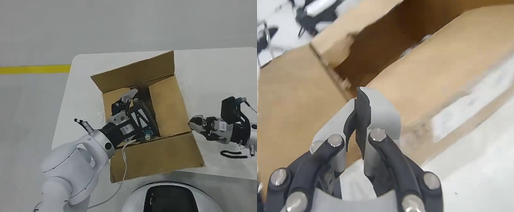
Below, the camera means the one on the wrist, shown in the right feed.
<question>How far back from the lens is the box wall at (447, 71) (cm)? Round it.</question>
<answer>16</answer>
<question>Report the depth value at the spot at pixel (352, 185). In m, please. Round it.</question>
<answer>0.29</answer>
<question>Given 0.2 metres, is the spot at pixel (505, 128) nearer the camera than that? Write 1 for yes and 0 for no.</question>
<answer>0</answer>
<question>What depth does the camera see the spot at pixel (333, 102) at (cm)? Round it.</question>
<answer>19</answer>
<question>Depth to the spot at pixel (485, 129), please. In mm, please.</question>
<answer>276</answer>
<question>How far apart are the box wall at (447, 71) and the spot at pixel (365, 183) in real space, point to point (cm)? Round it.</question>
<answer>24</answer>
